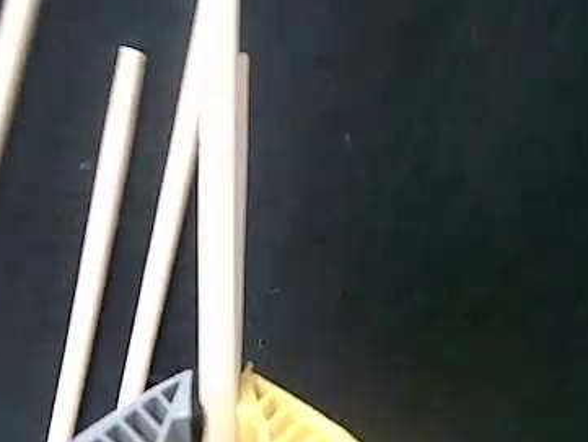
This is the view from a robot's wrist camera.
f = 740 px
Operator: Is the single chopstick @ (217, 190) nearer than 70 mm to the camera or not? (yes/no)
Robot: no
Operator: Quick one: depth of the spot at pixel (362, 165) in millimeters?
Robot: Close to 192 mm.
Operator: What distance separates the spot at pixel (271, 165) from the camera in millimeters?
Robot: 192 mm, roughly.
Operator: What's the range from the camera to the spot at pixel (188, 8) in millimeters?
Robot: Roughly 193 mm.
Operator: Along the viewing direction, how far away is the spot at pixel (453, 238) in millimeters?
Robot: Maybe 191 mm.
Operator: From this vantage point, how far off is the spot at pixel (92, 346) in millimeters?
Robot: Around 193 mm.
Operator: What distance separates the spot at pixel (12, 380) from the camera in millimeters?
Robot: 194 mm from the camera.
